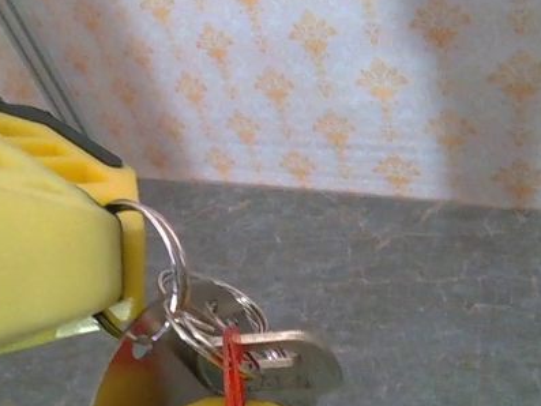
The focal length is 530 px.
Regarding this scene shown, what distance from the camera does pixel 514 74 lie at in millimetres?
536

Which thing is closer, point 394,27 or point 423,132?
point 394,27

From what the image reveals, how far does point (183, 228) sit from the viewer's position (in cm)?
78.1

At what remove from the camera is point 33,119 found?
126 mm

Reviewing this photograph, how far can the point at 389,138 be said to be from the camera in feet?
2.146

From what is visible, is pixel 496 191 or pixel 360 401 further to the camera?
pixel 496 191

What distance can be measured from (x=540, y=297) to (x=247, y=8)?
44.4 centimetres

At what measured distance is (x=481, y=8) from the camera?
513 mm

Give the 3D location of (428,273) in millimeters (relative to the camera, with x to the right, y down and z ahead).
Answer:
(170, 76, 581)

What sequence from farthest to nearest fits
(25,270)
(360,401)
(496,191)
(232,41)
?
(232,41) → (496,191) → (360,401) → (25,270)

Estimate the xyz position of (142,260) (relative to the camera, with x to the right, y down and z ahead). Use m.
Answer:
(-0.022, 0.010, 0.090)

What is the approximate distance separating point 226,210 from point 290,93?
0.202 meters

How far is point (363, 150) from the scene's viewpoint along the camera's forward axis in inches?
26.89

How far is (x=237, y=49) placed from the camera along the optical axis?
68.0 centimetres

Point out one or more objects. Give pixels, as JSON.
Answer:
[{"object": "silver key", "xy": [284, 361]}, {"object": "keyring", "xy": [154, 256]}]

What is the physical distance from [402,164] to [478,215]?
0.109 m

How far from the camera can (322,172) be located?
0.741 metres

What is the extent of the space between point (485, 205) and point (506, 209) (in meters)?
0.023
